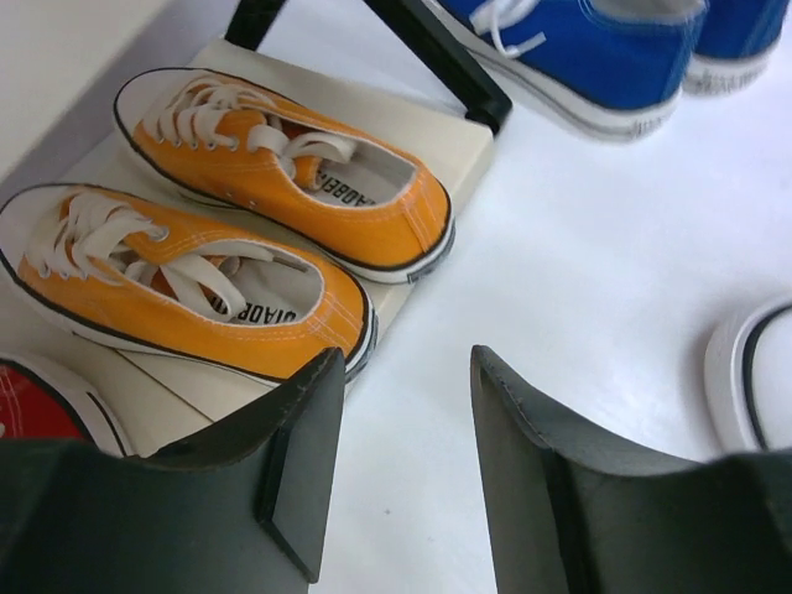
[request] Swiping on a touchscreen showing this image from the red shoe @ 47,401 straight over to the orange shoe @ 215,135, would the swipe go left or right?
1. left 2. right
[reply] 2
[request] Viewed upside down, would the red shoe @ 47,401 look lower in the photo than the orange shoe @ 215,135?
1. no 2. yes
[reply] 1
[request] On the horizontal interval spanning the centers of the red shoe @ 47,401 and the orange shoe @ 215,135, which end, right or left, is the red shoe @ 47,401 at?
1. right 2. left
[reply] 2
